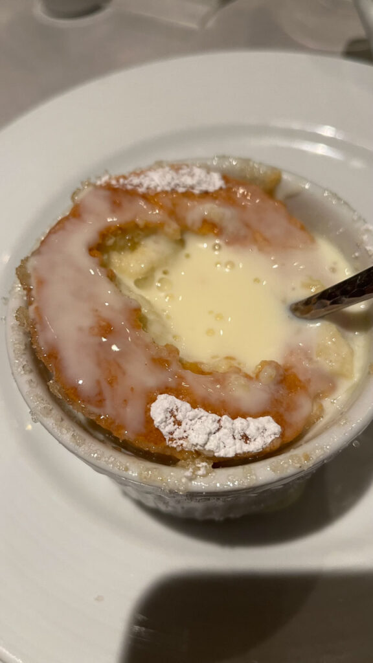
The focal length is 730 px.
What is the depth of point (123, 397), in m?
0.16
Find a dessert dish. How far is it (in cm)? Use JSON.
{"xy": [191, 314], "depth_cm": 18.4}
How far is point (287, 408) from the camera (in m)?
0.17
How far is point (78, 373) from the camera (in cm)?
16.3
